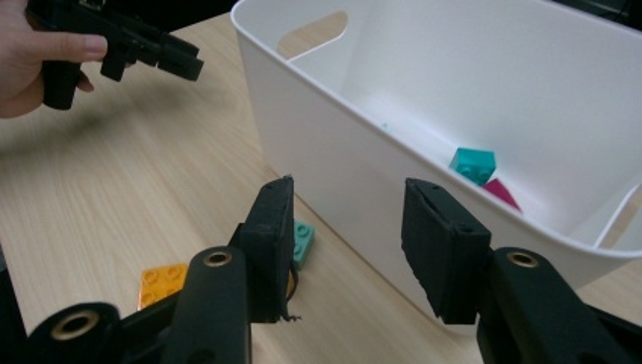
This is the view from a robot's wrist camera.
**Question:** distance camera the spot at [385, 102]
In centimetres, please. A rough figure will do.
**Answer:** ~37 centimeters

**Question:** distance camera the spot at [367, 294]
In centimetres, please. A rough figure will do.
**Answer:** ~25 centimeters

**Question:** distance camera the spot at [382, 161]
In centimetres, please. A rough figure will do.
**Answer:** ~16 centimeters

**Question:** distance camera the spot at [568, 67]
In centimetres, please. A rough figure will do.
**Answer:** ~23 centimeters

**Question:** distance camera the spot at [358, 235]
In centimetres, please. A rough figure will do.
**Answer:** ~24 centimeters

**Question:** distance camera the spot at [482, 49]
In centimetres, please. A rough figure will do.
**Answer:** ~27 centimeters

